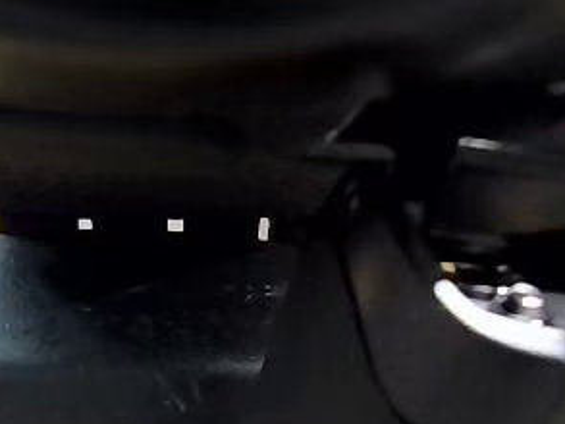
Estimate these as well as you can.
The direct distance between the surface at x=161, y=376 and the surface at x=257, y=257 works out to 2.6 centimeters.
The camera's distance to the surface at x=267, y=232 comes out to 9.4 centimeters.
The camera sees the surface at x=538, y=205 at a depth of 7.1 centimeters.
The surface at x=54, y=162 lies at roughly 6.2 centimeters from the camera.
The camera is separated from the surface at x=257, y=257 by 9.6 centimeters.
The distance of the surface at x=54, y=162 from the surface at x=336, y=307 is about 3.5 centimeters.
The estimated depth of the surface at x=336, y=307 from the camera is 6.8 centimeters.
